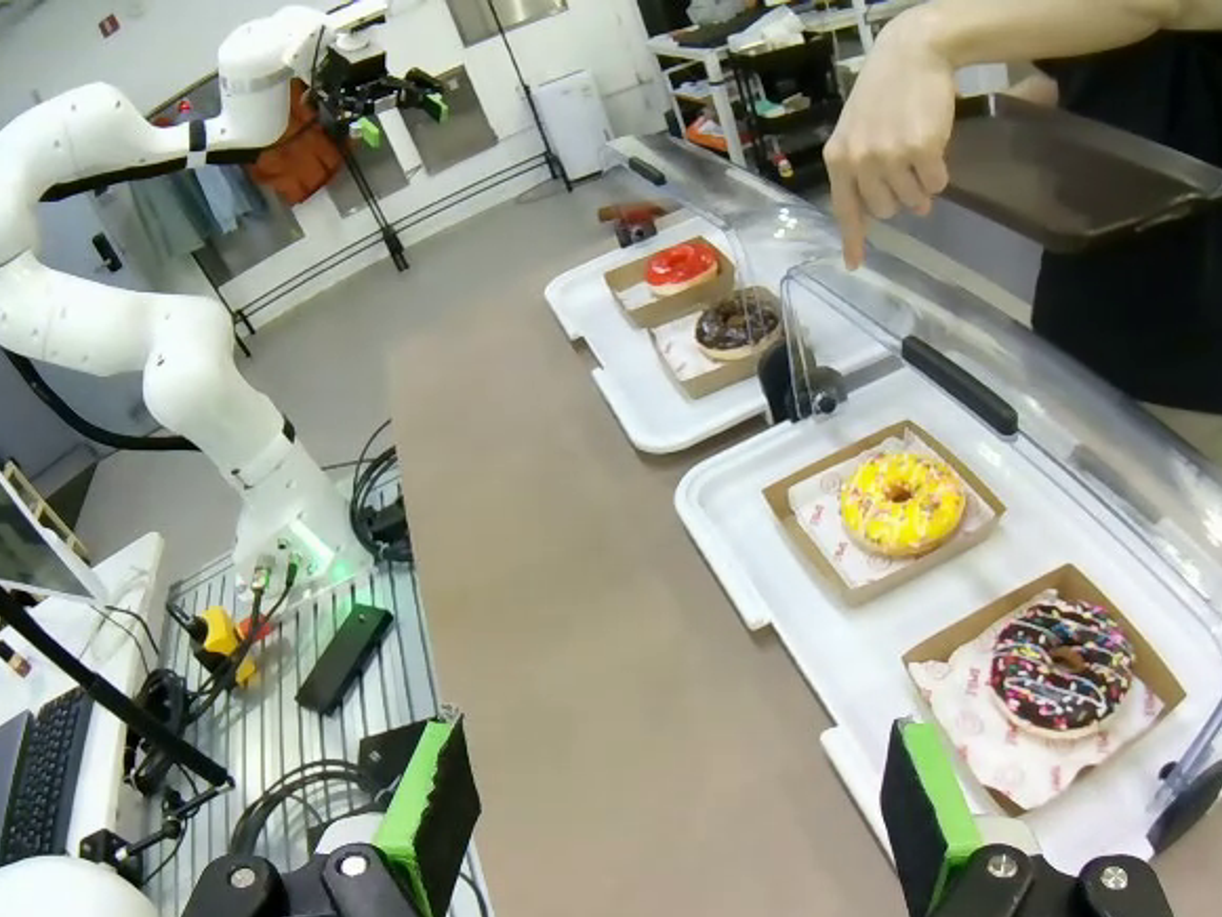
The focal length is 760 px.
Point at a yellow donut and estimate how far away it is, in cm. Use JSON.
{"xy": [903, 503], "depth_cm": 54.5}
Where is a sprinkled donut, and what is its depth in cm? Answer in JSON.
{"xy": [1063, 663], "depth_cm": 41.2}
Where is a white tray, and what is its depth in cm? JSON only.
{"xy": [846, 650], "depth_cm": 51.1}
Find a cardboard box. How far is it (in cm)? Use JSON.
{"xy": [777, 495], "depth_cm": 60.6}
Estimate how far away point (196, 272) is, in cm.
342.8
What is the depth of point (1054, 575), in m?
0.46
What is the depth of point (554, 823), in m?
0.49
